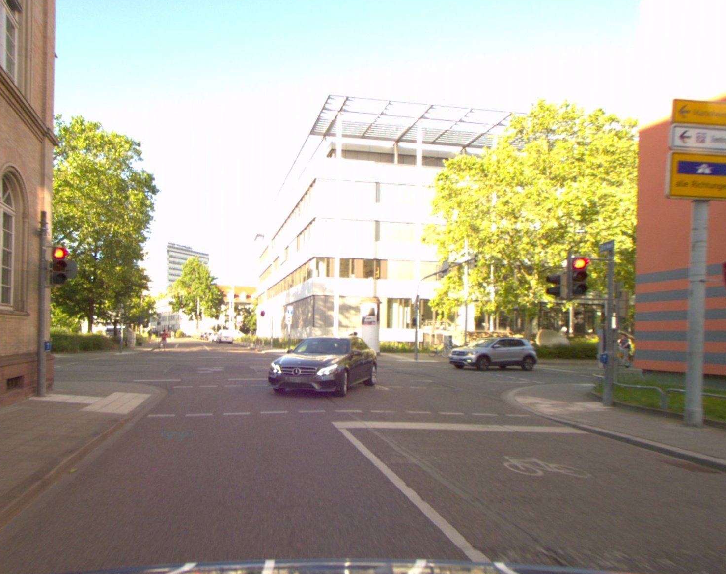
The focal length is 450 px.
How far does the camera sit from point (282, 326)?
60951 millimetres

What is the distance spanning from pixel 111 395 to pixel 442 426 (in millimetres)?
7752

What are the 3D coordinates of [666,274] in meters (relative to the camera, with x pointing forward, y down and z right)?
(14.75, -0.22, 8.19)

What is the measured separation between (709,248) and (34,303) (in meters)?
16.7

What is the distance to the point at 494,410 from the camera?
1072 centimetres

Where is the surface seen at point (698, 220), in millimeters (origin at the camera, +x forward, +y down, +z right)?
(14153, -1596, 8464)

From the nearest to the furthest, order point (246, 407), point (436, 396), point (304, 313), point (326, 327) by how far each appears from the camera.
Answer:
1. point (246, 407)
2. point (436, 396)
3. point (326, 327)
4. point (304, 313)

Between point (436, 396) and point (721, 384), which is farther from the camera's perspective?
point (721, 384)

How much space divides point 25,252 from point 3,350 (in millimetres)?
2234

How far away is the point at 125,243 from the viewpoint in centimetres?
2887

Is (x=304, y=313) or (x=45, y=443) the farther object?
(x=304, y=313)

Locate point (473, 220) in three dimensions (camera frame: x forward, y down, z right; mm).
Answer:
(30715, -3992, 6412)

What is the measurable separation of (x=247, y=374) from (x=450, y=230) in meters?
23.2

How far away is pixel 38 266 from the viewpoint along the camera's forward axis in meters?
8.34

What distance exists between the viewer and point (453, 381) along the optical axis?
649 inches

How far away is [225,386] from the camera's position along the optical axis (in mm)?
12489

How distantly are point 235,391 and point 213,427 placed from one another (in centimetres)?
437

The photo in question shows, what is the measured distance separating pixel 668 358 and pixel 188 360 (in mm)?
19130

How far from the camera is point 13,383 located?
720cm

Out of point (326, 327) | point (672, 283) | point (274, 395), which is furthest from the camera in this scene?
point (326, 327)

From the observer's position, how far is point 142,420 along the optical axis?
757 cm

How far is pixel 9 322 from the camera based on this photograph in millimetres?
7270
